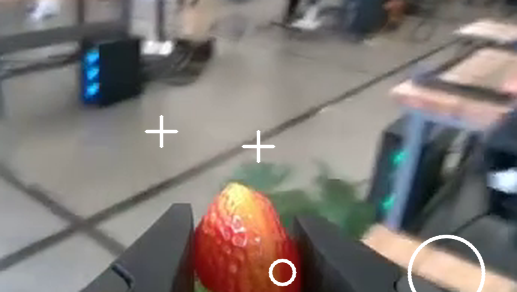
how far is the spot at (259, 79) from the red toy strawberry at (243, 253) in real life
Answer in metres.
4.55 metres

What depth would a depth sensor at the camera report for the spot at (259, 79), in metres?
4.59 metres

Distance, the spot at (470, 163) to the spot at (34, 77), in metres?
3.46 metres

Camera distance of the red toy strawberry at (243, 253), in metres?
0.09 metres

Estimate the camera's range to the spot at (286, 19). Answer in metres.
6.04 metres

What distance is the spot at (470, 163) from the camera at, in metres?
2.60 metres

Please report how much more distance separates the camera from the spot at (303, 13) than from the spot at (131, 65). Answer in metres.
2.22 metres

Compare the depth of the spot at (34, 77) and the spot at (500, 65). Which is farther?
the spot at (34, 77)

